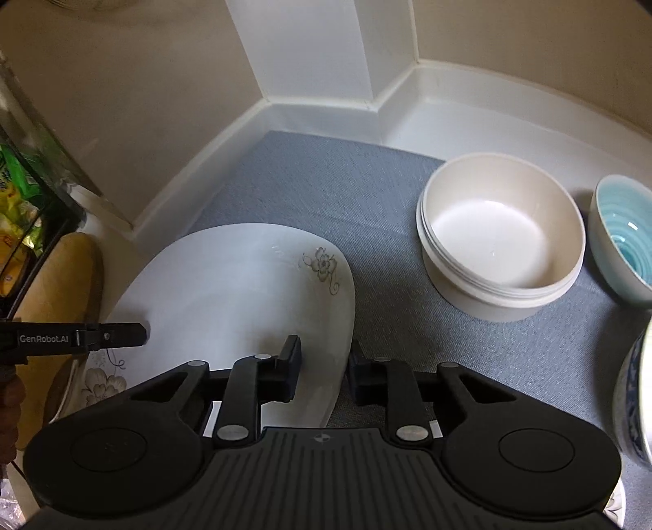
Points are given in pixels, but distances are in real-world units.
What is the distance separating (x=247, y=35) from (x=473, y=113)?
0.290m

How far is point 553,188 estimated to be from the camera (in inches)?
6.80

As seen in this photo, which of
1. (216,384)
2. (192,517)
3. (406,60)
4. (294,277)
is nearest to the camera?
(192,517)

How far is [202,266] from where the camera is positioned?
195 millimetres

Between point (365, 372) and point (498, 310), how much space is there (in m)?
0.119

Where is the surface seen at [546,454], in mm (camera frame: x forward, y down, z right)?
(41, 37, 44)

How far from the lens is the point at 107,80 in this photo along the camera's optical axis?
170 mm

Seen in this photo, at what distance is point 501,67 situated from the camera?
267 millimetres

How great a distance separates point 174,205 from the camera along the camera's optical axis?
27.6cm

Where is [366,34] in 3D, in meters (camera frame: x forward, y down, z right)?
(0.216, -0.219, 0.038)

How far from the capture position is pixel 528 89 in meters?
0.260

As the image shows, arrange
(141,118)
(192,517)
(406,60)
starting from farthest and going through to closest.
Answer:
(406,60), (141,118), (192,517)

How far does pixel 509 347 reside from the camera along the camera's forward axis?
0.175 m

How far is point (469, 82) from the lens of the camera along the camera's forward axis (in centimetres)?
30.4

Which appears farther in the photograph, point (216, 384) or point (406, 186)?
point (406, 186)

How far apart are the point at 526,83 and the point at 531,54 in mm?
42

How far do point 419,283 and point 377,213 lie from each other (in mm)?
75

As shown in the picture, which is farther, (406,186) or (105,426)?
(406,186)

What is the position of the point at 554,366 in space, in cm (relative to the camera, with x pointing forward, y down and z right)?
(15.8, 6.4, 15.7)

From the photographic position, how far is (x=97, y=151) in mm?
195

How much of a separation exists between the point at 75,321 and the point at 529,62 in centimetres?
61.4

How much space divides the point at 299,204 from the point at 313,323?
0.492ft

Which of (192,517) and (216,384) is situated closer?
(192,517)
